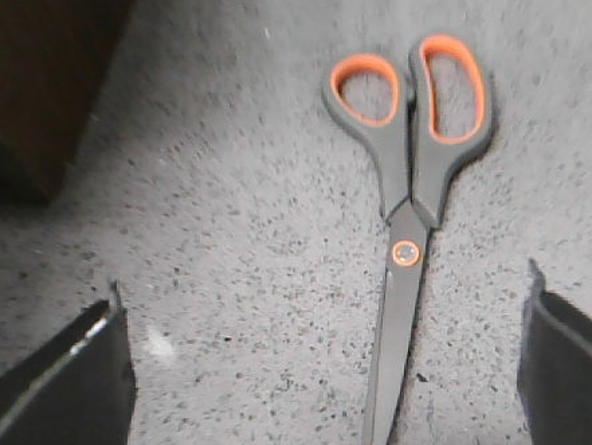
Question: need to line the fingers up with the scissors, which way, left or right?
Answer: right

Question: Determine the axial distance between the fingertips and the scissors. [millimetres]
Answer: 150 mm

